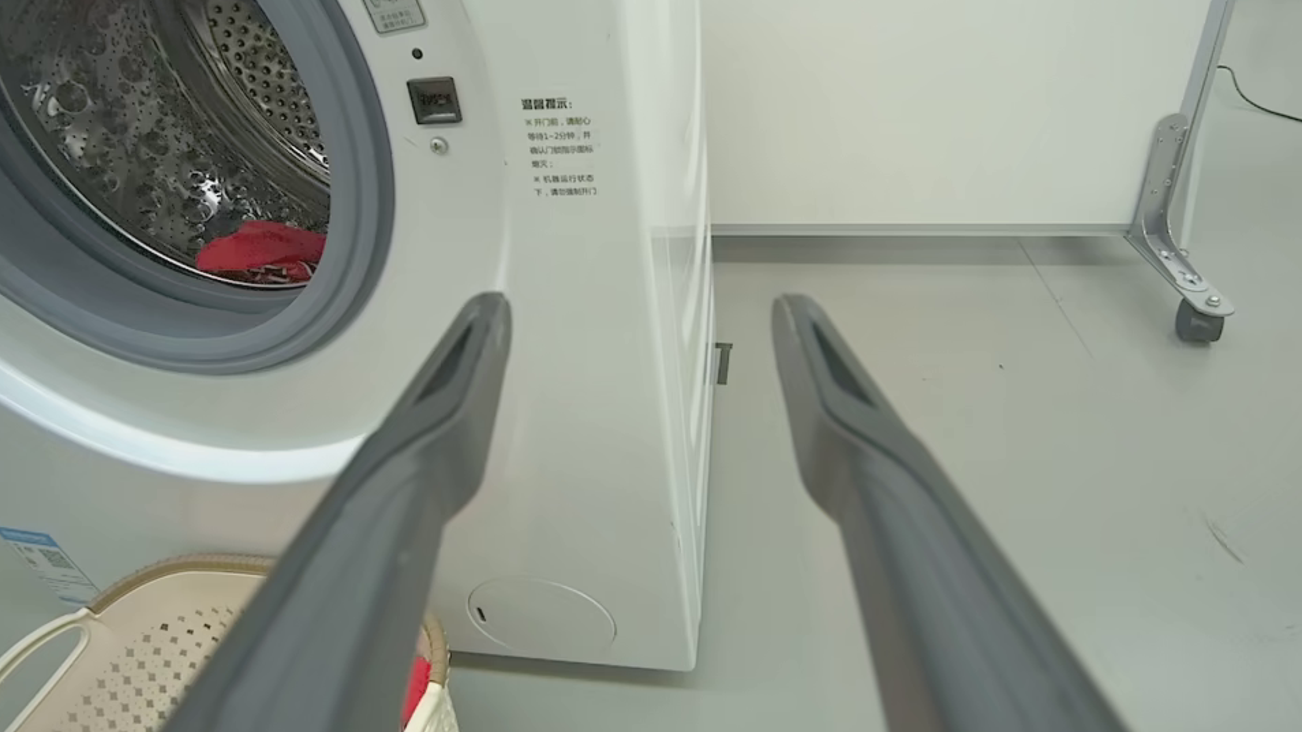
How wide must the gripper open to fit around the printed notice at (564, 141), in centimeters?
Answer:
3.0 centimeters.
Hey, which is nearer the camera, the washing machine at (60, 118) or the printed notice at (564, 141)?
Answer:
The printed notice.
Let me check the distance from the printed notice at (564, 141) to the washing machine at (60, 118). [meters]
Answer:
0.432 meters.
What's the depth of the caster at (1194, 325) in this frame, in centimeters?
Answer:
73.5 centimeters.
